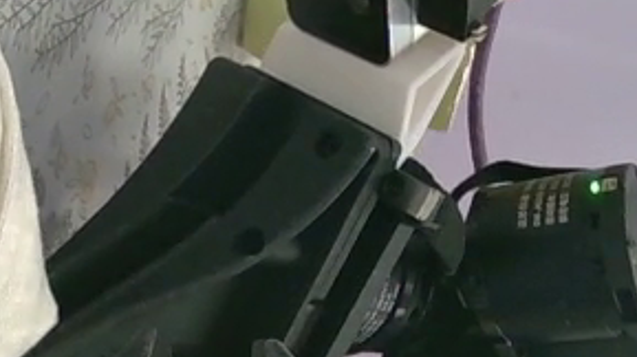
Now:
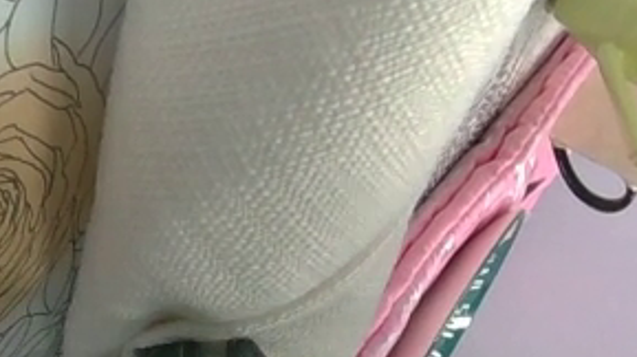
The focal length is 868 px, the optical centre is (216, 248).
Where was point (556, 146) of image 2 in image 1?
hidden
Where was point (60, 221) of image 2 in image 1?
out of view
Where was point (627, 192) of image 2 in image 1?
hidden
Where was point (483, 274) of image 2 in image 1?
hidden
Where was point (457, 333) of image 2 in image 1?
hidden
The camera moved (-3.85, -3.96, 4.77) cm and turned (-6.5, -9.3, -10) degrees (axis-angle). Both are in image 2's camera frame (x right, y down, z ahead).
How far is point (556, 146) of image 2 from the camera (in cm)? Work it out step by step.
In image 1: hidden, so can't triangulate
Estimated depth ≈ 57.6 cm
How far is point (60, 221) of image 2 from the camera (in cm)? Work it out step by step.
In image 1: out of view, so can't triangulate
Estimated depth ≈ 11.6 cm
